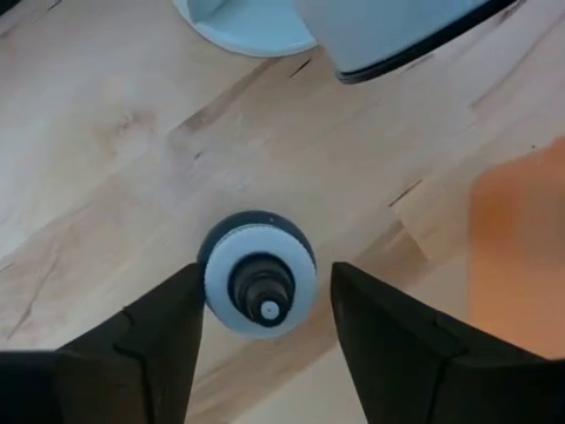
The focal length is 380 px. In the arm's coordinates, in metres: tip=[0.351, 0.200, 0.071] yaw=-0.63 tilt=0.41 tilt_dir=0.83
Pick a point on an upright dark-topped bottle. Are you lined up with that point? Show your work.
Upright dark-topped bottle: at (259, 289)
Going straight down, the gripper lands at: (270, 282)
Gap right in the image ≈ -0.004 m
Gap up in the image ≈ 0.000 m
Image right, in the arm's axes = (cos(yaw), sin(yaw)) = (cos(-0.63), sin(-0.63)) = (0.808, -0.589)
Image up, in the arm's axes = (-sin(yaw), cos(yaw)) = (0.589, 0.808)
Move = gap right * image right + gap up * image up = -0.004 * (0.808, -0.589) + 0.000 * (0.589, 0.808) = (-0.003, 0.002) m
Target = tip + move = (0.351, 0.200) + (-0.003, 0.002) = (0.348, 0.202) m
Length of the move = sqrt((-0.003)^2 + 0.002^2) = 0.004 m
Lined up (within 0.02 m)? 0.004 < 0.02, so yes
